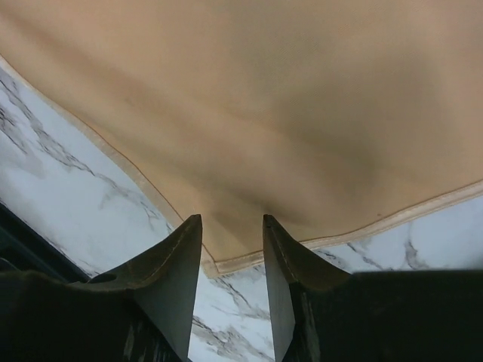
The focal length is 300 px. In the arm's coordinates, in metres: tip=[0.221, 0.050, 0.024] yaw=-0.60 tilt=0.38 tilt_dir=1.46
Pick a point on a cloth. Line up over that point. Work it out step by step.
Cloth: at (326, 116)
Spot straight below the gripper: (236, 207)
Gap right in the picture ≈ 0.040 m
Gap up in the picture ≈ 0.054 m
Picture right, in the arm's axes = (cos(yaw), sin(yaw)) = (cos(-0.60), sin(-0.60)) = (0.825, -0.565)
Picture up, in the arm's axes = (-sin(yaw), cos(yaw)) = (0.565, 0.825)
Move = gap right × picture right + gap up × picture up = 0.040 × (0.825, -0.565) + 0.054 × (0.565, 0.825) = (0.064, 0.022) m
Goal = tip + move = (0.221, 0.050) + (0.064, 0.022) = (0.285, 0.072) m
Length of the move = √(0.064² + 0.022²) = 0.068 m
Lined up already (within 0.02 m)? 0.068 ≥ 0.02, so no
